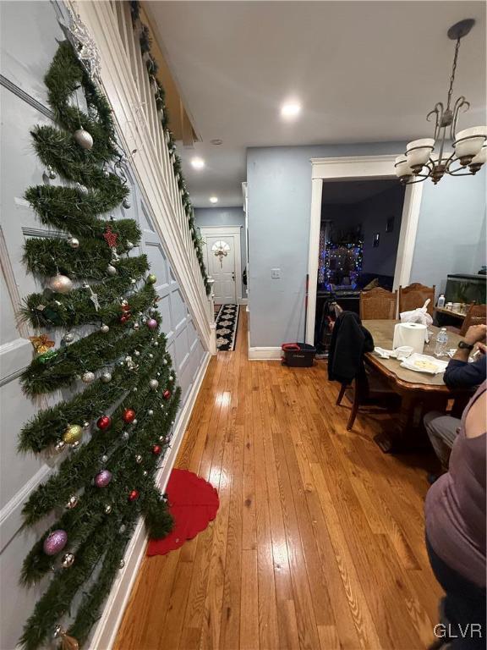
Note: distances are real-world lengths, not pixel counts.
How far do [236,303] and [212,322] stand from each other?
10.5 ft

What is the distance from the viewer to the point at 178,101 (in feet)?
7.61

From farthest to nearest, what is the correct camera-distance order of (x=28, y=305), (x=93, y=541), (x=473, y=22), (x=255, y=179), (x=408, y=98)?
(x=255, y=179) > (x=408, y=98) > (x=473, y=22) > (x=93, y=541) > (x=28, y=305)

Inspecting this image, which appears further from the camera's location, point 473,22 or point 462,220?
point 462,220

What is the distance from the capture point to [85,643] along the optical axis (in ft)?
2.74

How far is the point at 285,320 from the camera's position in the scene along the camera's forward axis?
10.9 feet

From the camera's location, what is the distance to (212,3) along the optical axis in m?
1.20

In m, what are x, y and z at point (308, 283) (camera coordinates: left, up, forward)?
(-0.86, 0.55, 3.14)

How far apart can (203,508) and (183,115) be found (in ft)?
11.2

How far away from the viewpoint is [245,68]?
1.60 meters

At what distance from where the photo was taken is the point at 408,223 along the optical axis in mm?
2914

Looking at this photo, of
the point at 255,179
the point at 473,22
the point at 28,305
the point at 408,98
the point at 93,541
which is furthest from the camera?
the point at 255,179

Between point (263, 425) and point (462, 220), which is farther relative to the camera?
point (462, 220)

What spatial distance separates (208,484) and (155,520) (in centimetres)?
42

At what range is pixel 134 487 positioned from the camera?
107cm

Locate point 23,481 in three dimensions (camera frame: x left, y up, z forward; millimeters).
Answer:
(576, -408, 620)

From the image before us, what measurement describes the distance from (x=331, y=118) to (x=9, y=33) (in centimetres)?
244

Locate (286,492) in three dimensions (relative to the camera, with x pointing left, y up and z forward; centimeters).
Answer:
(-28, -108, 154)

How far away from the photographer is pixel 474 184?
2.80 m

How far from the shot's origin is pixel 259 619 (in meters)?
1.01

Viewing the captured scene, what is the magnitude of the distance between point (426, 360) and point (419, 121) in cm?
242

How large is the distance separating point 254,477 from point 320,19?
9.07 ft

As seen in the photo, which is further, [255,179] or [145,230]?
[255,179]
